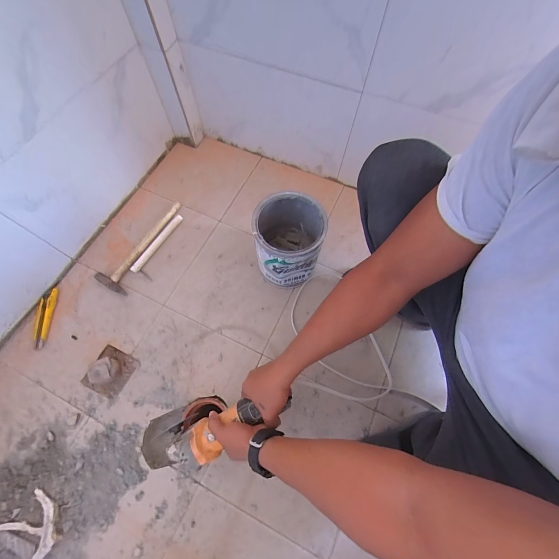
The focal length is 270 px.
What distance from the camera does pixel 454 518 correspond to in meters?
0.219

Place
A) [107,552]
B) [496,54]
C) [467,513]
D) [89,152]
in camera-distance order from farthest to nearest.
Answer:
[89,152], [107,552], [496,54], [467,513]

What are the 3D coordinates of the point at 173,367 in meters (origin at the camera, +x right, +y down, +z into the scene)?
(-0.271, 0.224, 0.680)

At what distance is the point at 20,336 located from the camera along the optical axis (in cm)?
72.4

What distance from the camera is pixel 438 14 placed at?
46.9 centimetres

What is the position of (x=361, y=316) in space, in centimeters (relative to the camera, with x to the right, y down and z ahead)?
(12.2, 5.5, 40.0)

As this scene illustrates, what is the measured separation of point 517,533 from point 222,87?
105.9 centimetres

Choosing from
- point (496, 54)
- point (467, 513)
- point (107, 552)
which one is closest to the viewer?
point (467, 513)

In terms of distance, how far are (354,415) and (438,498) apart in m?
0.424

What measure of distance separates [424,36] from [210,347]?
0.797 m

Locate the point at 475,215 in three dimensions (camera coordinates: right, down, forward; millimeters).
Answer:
(191, -62, 260)

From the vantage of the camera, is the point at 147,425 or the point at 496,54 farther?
the point at 147,425

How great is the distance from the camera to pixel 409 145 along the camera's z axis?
370mm

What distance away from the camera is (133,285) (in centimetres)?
76.3

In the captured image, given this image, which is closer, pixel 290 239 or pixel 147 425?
pixel 147 425

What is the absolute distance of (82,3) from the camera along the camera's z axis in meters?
0.767

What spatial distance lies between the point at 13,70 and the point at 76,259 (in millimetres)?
455

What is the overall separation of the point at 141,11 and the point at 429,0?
0.706 meters

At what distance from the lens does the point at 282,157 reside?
0.911 m

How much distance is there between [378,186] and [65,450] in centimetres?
84.9

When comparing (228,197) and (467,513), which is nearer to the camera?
(467,513)

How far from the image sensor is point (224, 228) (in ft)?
2.786

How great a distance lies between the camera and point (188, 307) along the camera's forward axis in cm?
74.5
